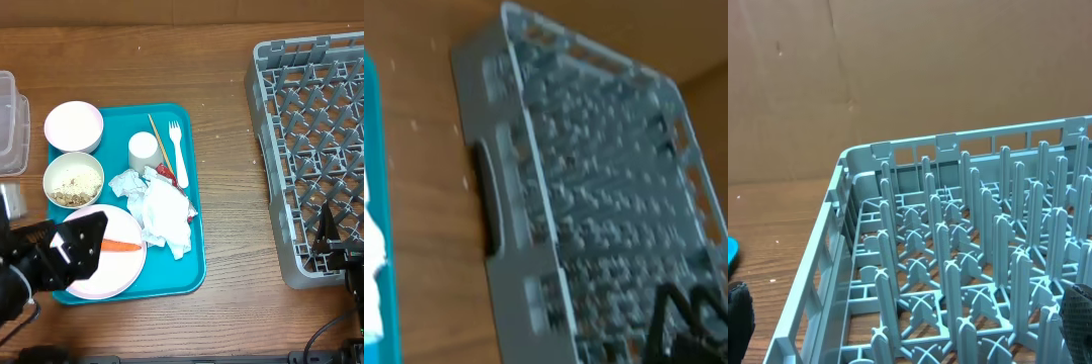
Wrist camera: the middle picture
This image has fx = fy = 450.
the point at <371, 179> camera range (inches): 17.8
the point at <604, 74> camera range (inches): 31.8
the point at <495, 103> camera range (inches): 22.3
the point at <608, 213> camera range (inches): 25.9
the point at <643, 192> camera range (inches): 29.4
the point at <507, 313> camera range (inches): 20.4
